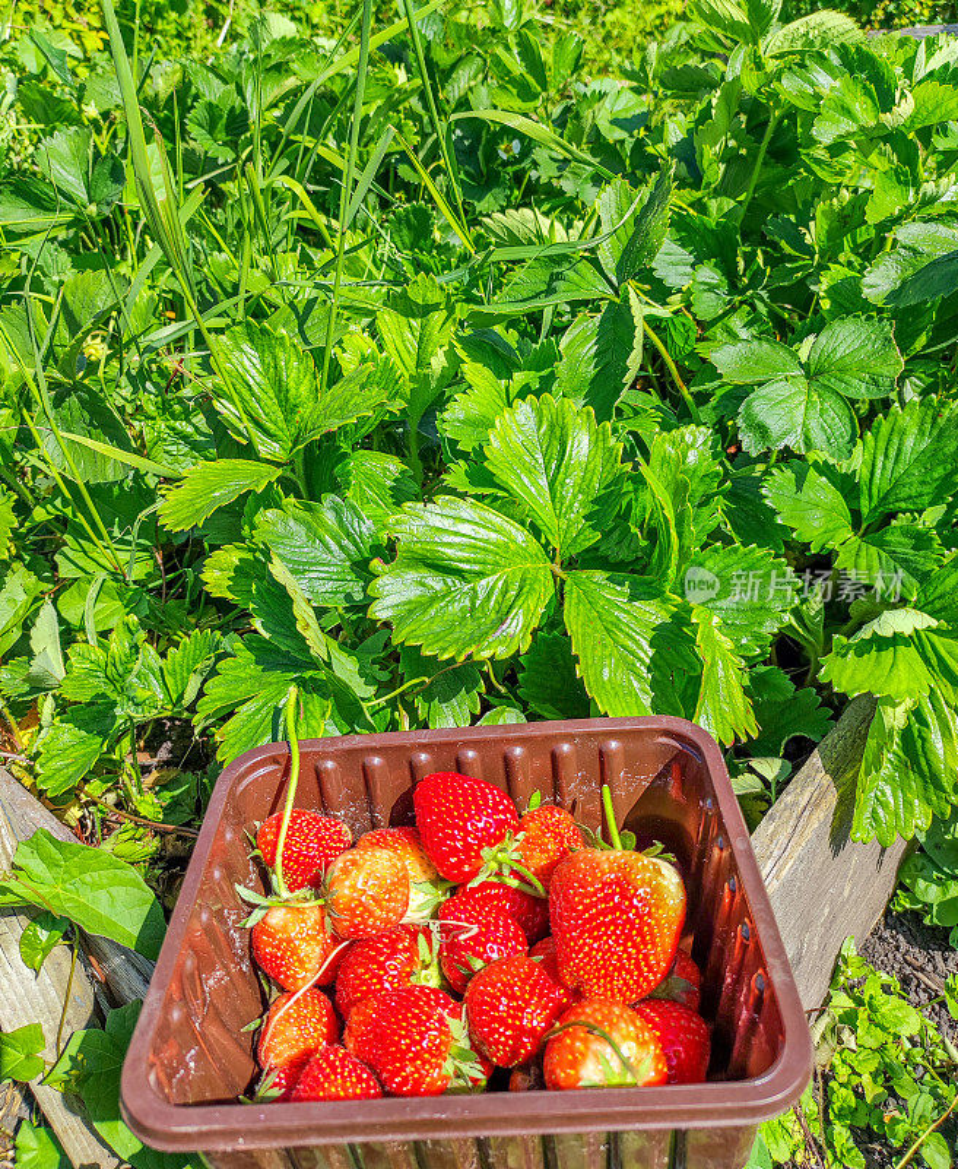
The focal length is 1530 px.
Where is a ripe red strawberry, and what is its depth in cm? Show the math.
Position in the image: (615, 919)
Edge pixels: (606, 788), (618, 1001)
Size in pixels = √((618 - 606)² + (1001 - 788)²) = 213 px
Real size ≈ 5.1 cm
Depth = focal length · real size / size in pixels = 1530 · 5.1 / 213 = 36.6 cm
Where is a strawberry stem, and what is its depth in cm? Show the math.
Position in the image: (289, 786)
Edge pixels: (281, 896), (295, 684)
Size in pixels = √((295 - 281)² + (896 - 684)²) = 212 px
Real size ≈ 5.5 cm
Depth = focal length · real size / size in pixels = 1530 · 5.5 / 212 = 39.7 cm
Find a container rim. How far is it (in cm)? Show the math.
Position in the image: (470, 1108)
Edge pixels: (126, 1061), (786, 968)
Size in pixels = √((786 - 126)² + (1061 - 968)²) = 667 px
Real size ≈ 13.9 cm
Depth = focal length · real size / size in pixels = 1530 · 13.9 / 667 = 31.9 cm
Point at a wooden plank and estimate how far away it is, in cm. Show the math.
Position in the image: (825, 857)
Edge pixels: (808, 1008), (855, 699)
Size in pixels = √((855 - 808)² + (1008 - 699)²) = 313 px
Real size ≈ 9.7 cm
Depth = focal length · real size / size in pixels = 1530 · 9.7 / 313 = 47.4 cm
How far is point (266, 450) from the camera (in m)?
0.463
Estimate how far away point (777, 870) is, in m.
0.446
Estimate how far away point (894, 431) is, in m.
0.452
